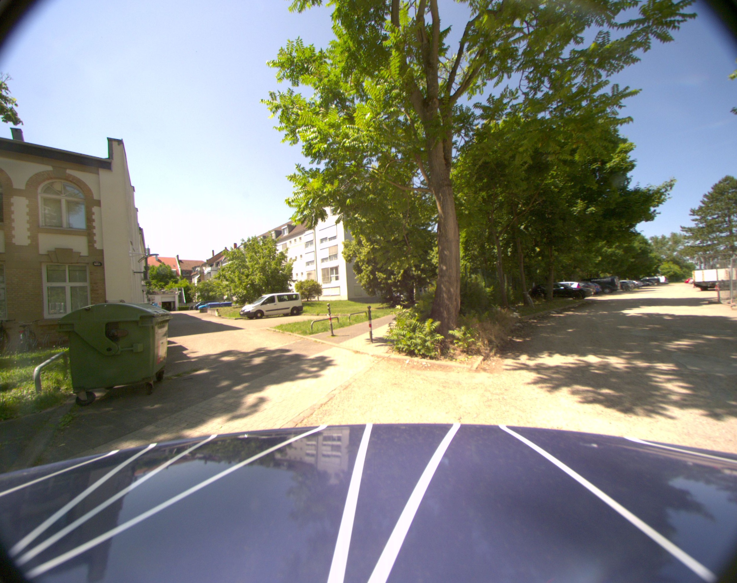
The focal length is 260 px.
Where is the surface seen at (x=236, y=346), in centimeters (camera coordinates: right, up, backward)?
(-443, -171, -863)

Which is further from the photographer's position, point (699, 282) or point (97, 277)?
point (699, 282)

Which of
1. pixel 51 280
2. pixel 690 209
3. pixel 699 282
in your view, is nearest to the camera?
pixel 51 280

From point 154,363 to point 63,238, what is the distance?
37.5ft

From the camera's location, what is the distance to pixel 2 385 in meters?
4.86

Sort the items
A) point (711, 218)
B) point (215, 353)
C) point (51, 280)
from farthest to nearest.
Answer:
1. point (711, 218)
2. point (51, 280)
3. point (215, 353)

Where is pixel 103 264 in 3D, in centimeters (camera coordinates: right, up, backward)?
(-1148, 127, -1116)

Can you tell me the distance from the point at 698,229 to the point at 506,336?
63538mm

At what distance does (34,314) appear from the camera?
394 inches

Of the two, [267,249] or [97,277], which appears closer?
[97,277]

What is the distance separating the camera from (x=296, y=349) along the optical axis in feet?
25.4

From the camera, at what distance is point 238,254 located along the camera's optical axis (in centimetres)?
2767

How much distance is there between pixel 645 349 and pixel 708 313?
822cm

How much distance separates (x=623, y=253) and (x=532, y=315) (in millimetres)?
44585

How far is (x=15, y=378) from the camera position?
523cm

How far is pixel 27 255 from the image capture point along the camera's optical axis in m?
9.92

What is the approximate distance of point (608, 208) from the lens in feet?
43.8

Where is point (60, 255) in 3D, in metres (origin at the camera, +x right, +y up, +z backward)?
(-12.44, 1.55, -10.41)

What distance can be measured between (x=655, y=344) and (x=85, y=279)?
20.1 m

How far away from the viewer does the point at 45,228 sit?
1063 centimetres

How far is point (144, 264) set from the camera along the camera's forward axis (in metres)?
14.2

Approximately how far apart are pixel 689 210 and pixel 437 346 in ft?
234

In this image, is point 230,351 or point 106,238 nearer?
point 230,351
